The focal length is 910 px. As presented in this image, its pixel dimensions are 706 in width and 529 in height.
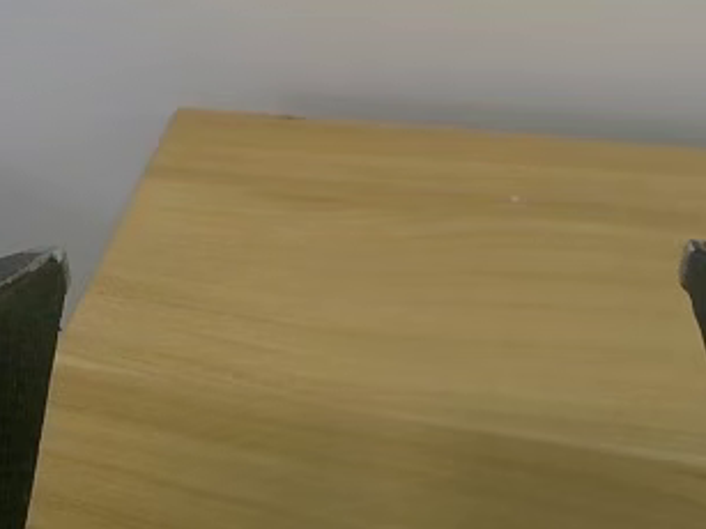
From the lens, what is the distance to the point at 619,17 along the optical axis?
254 mm

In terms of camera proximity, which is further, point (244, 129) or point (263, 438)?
point (244, 129)

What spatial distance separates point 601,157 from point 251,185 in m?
0.102

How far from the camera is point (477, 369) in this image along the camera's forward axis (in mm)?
217

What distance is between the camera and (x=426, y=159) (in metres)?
0.269

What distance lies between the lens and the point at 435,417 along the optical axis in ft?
0.688

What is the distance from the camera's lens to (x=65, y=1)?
0.986ft

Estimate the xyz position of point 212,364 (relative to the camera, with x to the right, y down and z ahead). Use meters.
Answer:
(-0.035, 0.025, 0.226)

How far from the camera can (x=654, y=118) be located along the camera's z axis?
27.5cm

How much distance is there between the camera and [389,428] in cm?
20.9

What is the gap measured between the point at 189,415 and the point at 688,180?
14.7cm

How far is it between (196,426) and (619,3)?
0.161 m

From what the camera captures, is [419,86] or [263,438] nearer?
[263,438]

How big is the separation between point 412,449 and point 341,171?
0.316 feet

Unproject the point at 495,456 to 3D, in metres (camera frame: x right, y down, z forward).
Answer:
(0.031, 0.041, 0.201)

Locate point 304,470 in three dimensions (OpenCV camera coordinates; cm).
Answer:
(-1.1, 4.6, 20.5)

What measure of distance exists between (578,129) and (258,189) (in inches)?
4.02

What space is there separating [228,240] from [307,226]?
2.2 centimetres

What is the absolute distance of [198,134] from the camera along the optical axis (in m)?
0.294

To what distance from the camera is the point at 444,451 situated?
204 mm
